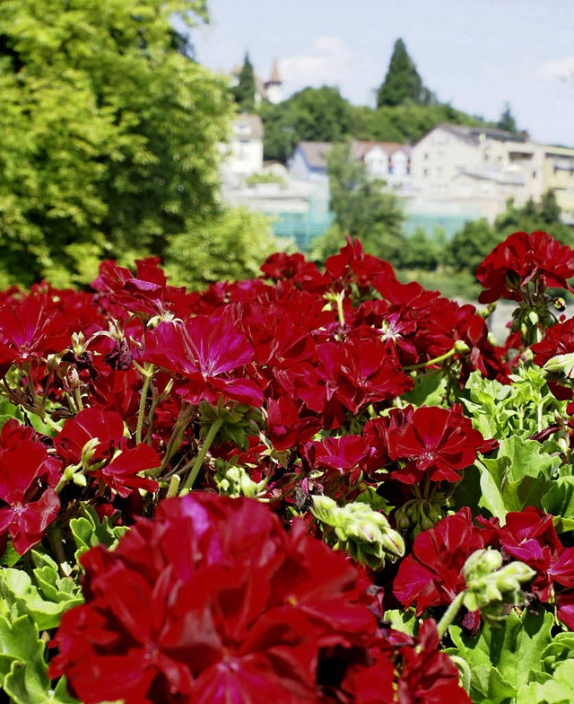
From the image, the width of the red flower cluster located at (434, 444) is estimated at 4.1 centimetres.
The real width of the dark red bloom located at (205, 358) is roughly 5.8 centimetres.
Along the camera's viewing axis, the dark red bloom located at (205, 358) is 53.1 centimetres out.
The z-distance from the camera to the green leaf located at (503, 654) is 53.0 centimetres.
